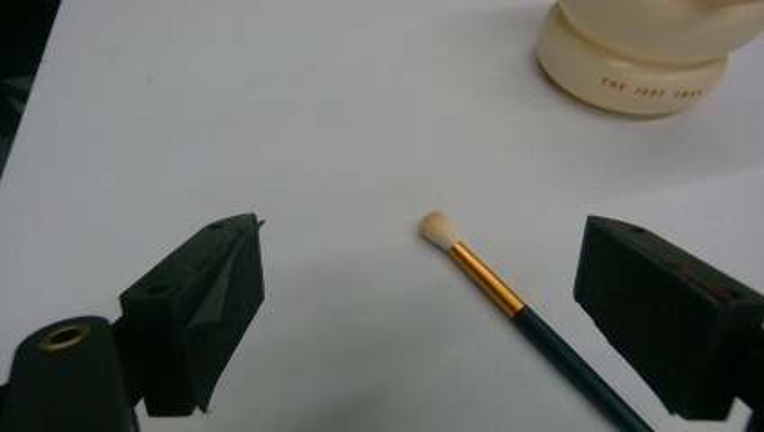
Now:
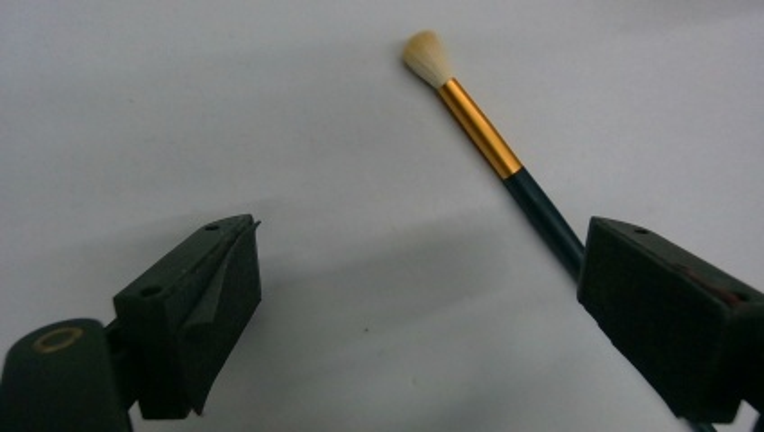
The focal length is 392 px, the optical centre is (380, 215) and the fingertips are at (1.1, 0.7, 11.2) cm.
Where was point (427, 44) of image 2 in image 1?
[436, 219]
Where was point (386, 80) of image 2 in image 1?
[406, 246]
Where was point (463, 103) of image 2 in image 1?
[470, 260]
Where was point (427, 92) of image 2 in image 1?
[441, 254]
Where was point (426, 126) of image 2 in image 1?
[441, 280]
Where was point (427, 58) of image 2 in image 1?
[437, 228]
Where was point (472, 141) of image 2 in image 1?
[482, 289]
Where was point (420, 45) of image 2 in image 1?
[430, 221]
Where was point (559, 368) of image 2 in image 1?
out of view
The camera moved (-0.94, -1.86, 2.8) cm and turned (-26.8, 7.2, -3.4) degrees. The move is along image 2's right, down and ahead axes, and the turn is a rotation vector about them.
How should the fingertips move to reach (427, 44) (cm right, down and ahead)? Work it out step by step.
In image 1: (436, 219)
Lens distortion: small
Without the rotation = (436, 219) rotated by (26.8, -7.2, 3.4) degrees = (394, 25)
Shift in x = 394 - 427 = -33 px
Pixels from centre = 394 - 380 = 14 px
Depth = (focal length * move right - pixels from centre * move ahead) / shift = (392 * (-0.94) - 14 * 2.8) / (-33) = (-368.48 - 39.2) / (-33) = -407.68 / (-33) = 12.4 cm
Right of the camera = (x - centre x) * depth / focal length = (427 - 380) * 12.4 / 392 = 1.5 cm
Down from the camera = (y - centre y) * depth / focal length = (44 - 215) * 12.4 / 392 = -5.4 cm
From the fingertips = (right, down, depth) - fingertips = (1.5, -5.4, 12.4) - (1.1, 0.7, 11.2) = (0.4, -6.1, 1.2) cm
Between the fingers? no
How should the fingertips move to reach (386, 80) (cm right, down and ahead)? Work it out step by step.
In image 1: (406, 246)
Lens distortion: small
Without the rotation = (406, 246) rotated by (26.8, -7.2, 3.4) degrees = (360, 54)
Shift in x = 360 - 386 = -26 px
Pixels from centre = 360 - 380 = -20 px
Depth = (focal length * move right - pixels from centre * move ahead) / shift = (392 * (-0.94) - (-20) * 2.8) / (-26) = (-368.48 - (-56)) / (-26) = -312.48 / (-26) = 12.0 cm
Right of the camera = (x - centre x) * depth / focal length = (386 - 380) * 12.0 / 392 = 0.2 cm
Down from the camera = (y - centre y) * depth / focal length = (80 - 215) * 12.0 / 392 = -4.1 cm
From the fingertips = (right, down, depth) - fingertips = (0.2, -4.1, 12.0) - (1.1, 0.7, 11.2) = (-0.9, -4.8, 0.8) cm
Between the fingers? no
